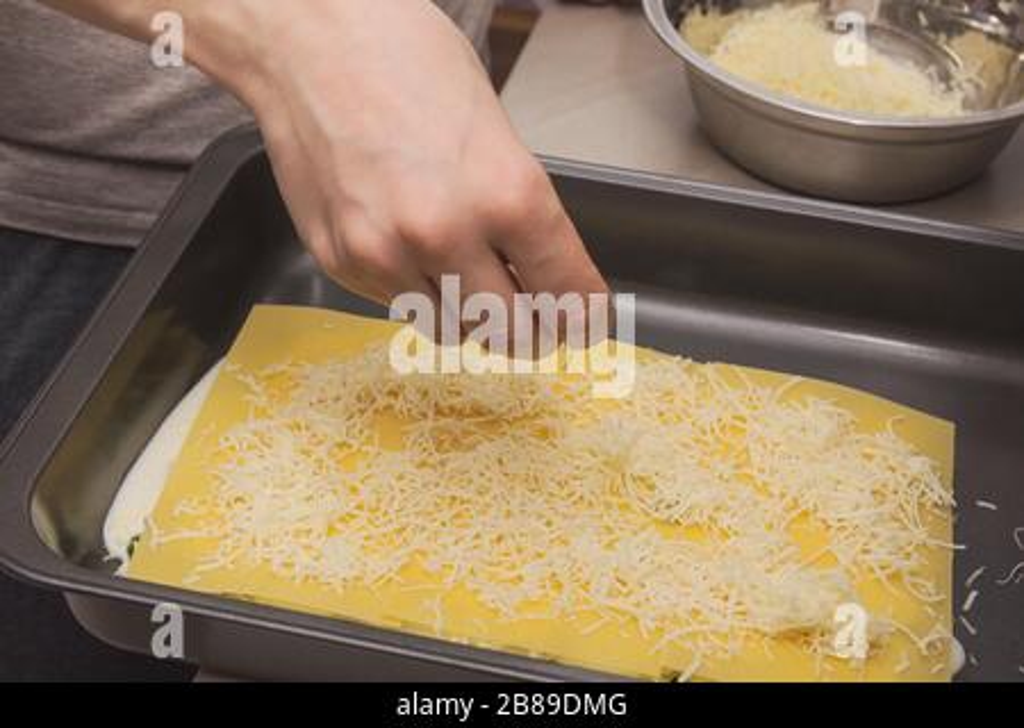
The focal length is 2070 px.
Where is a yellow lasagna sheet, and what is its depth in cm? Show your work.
Pixel: (474, 615)
Endpoints: (167, 485), (945, 615)
Size in pixels = sqrt((945 - 167)**2 + (615 - 485)**2) = 789 px
True size ~ 25.0 cm
Distance = focal length * true size / size in pixels = 2070 * 25.0 / 789 = 65.6 cm
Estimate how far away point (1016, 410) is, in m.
0.736
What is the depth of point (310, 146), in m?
0.582
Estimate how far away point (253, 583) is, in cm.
65.6
